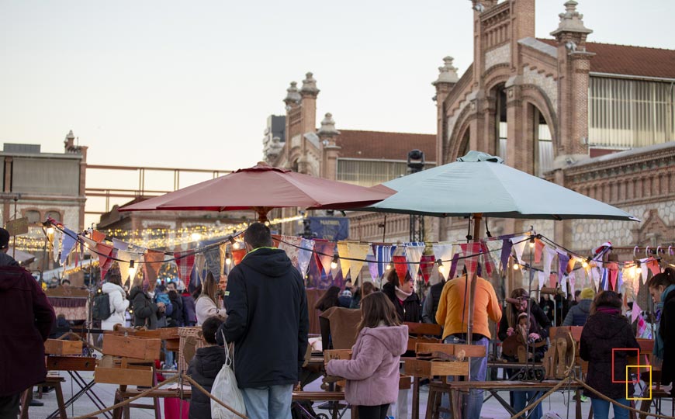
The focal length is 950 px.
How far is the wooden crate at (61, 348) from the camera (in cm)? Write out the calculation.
Edges: (44, 347), (82, 347)
True size ≈ 36.6 cm
Size in the image = 82 - 44 = 38 px
Distance from the camera = focal length × true size / size in the image = 950 × 36.6 / 38 = 915.0 cm
